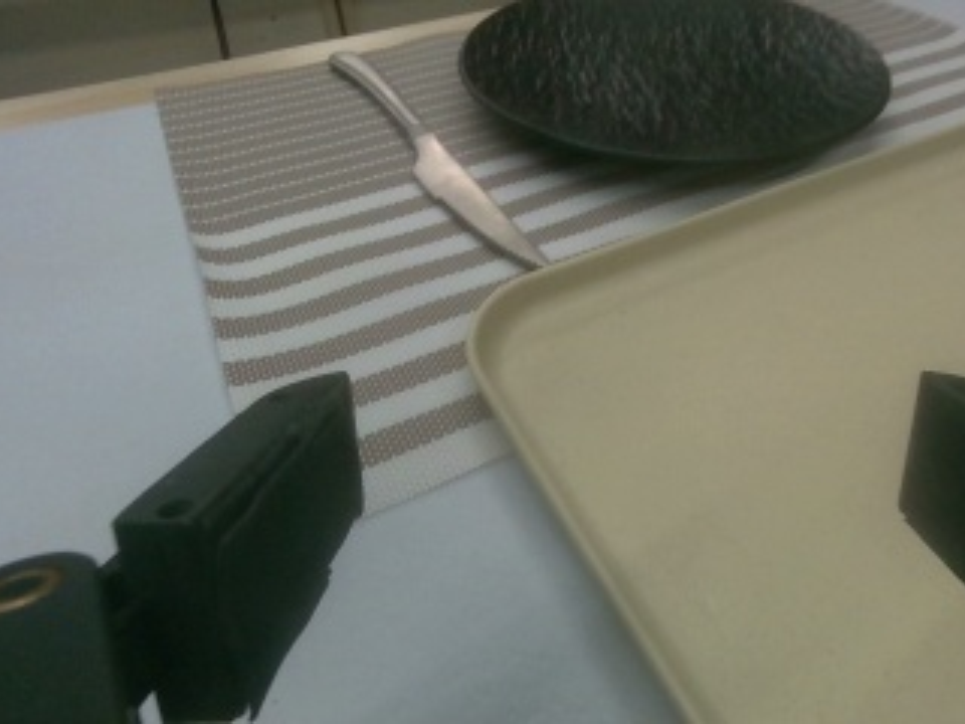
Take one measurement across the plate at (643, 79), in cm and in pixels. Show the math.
Real span ≈ 19.9 cm
Edge pixels: (462, 81), (888, 81)
Span in the image = 888 - 462 = 426 px
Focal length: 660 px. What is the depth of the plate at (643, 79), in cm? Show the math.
Depth = focal length · real span / span in the image = 660 · 19.9 / 426 = 30.8 cm
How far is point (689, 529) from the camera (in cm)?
17.2
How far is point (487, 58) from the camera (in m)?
0.323
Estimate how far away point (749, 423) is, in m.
0.195
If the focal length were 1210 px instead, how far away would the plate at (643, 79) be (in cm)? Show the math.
Depth = focal length · real span / span in the image = 1210 · 19.9 / 426 = 56.5 cm
